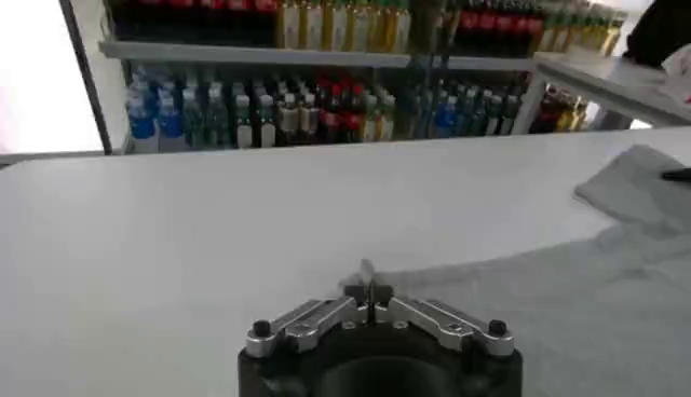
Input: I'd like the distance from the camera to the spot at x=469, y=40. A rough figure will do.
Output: The spot at x=469, y=40 sits about 50 in away.
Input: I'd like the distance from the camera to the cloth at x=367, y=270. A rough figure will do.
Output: The cloth at x=367, y=270 sits about 10 in away.
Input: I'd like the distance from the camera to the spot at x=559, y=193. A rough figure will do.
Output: The spot at x=559, y=193 sits about 15 in away.
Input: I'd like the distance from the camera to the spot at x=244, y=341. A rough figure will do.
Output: The spot at x=244, y=341 sits about 8 in away.
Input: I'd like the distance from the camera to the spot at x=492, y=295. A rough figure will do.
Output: The spot at x=492, y=295 sits about 10 in away.
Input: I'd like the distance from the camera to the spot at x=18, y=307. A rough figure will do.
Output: The spot at x=18, y=307 sits about 8 in away.
